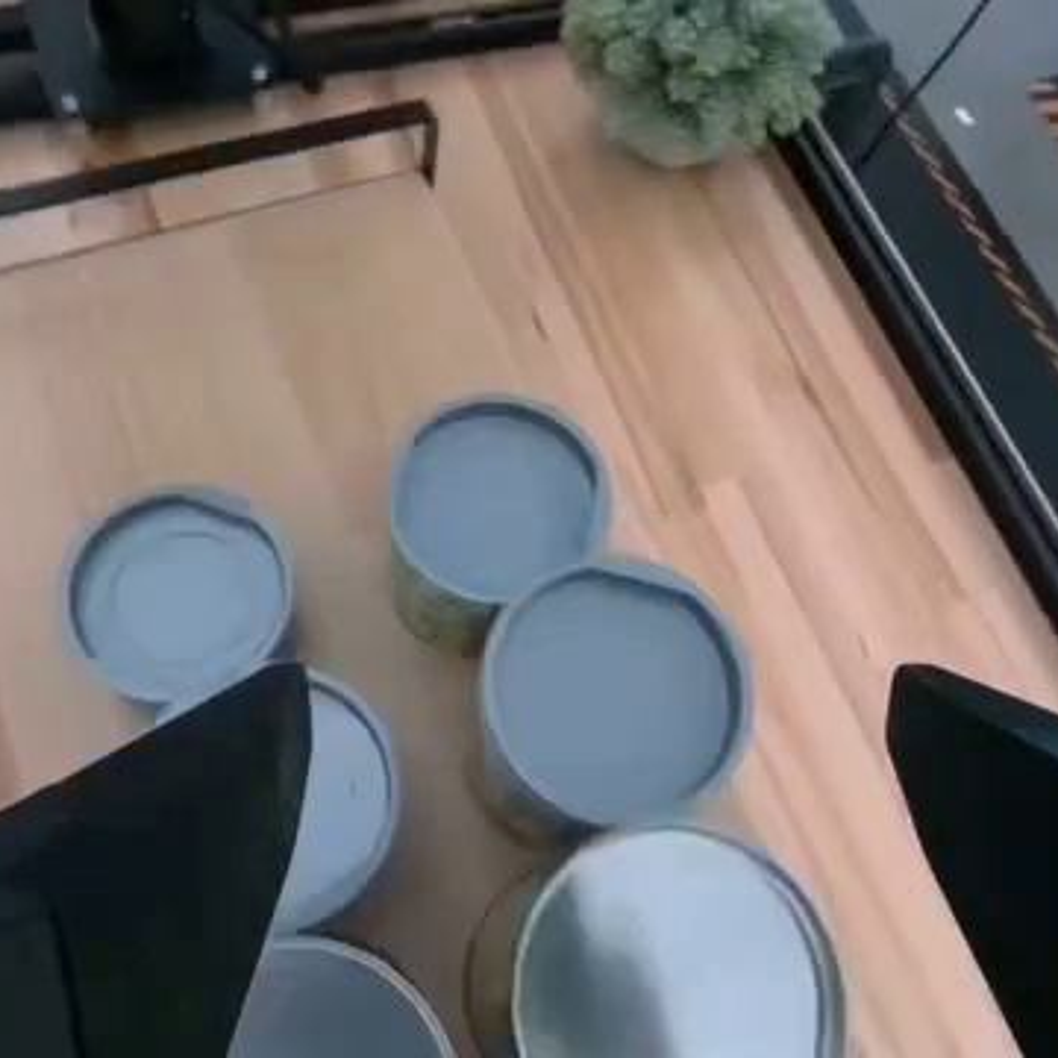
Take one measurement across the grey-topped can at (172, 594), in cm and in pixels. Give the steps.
Real size ≈ 6.1 cm
Edges: (76, 651), (274, 536)
Apparent size = √((274 - 76)² + (651 - 536)²) = 229 px
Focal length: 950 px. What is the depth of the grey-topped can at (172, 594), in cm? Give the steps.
Distance from the camera = focal length · real size / apparent size = 950 · 6.1 / 229 = 25.3 cm
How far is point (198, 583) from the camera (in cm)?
26.9
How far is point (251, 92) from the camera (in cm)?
55.6
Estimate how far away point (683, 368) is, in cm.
54.2
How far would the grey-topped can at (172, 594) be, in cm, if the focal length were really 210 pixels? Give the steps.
Distance from the camera = focal length · real size / apparent size = 210 · 6.1 / 229 = 5.6 cm
